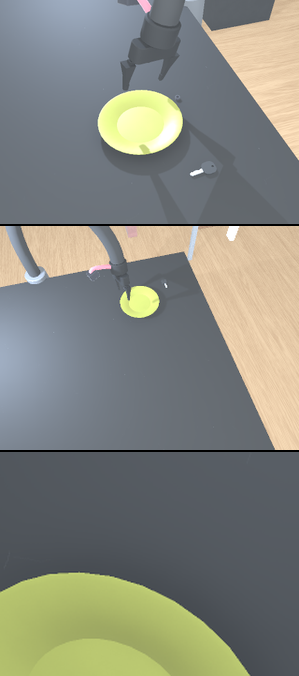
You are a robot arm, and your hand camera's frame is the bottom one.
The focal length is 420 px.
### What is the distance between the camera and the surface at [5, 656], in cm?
Roughly 20.4 centimetres.

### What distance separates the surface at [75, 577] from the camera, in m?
Roughly 0.175 metres.

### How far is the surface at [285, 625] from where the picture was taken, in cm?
Roughly 17.1 centimetres.

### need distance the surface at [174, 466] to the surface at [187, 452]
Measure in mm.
Roughly 7 millimetres.

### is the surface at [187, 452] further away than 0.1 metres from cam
Yes.

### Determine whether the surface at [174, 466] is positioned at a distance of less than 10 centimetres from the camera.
No.

